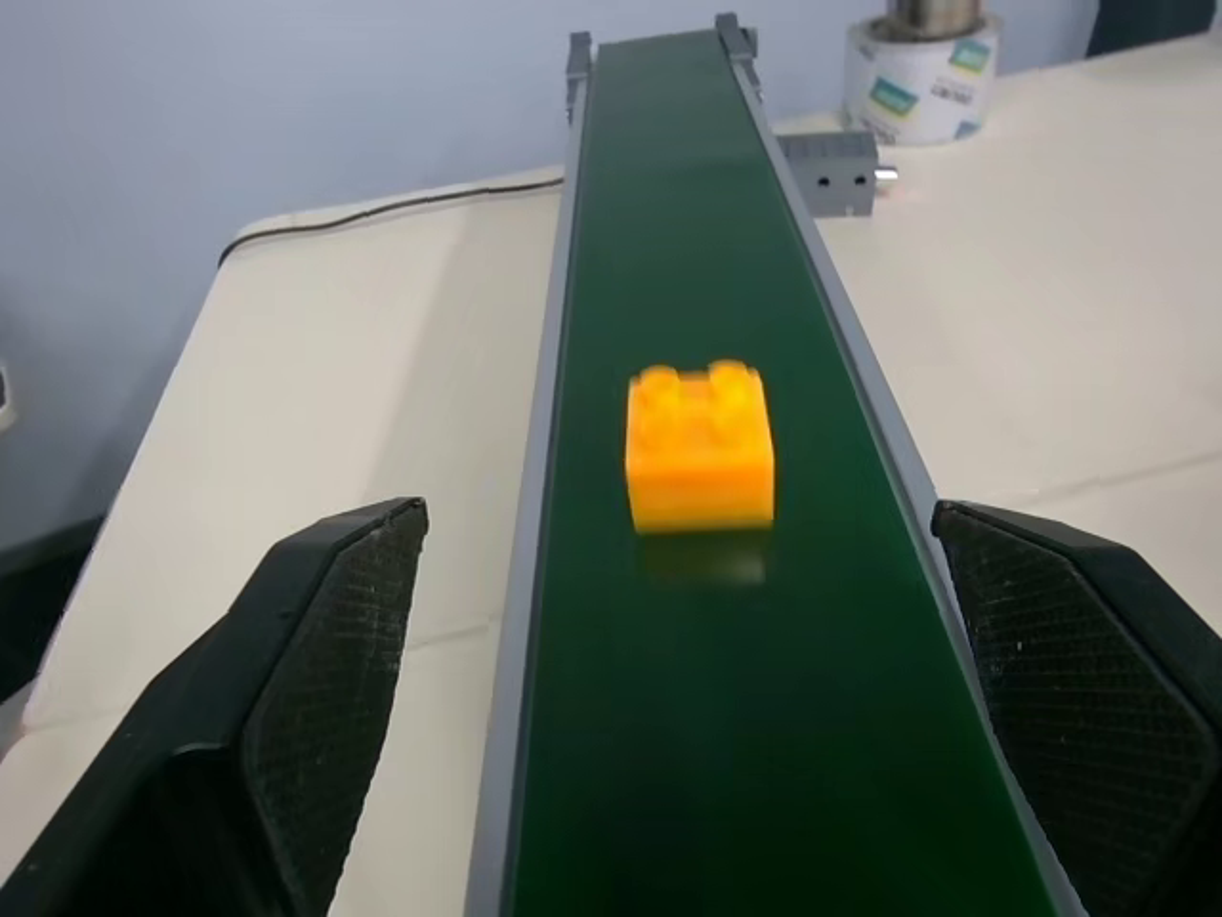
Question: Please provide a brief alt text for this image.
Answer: An orange toy block rests on a green conveyor belt between two black gripper fingers.

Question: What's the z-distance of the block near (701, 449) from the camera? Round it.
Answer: Somewhere near 15 cm.

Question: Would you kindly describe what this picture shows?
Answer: The picture shows a studded orange block on a green conveyor belt with grey edges, set on a cream-coloured table and viewed between two dark gripper fingers.

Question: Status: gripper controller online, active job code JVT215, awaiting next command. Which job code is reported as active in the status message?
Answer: JVT215

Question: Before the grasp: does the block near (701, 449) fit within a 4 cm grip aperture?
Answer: Yes

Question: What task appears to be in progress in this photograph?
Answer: Picking a block from a conveyor belt

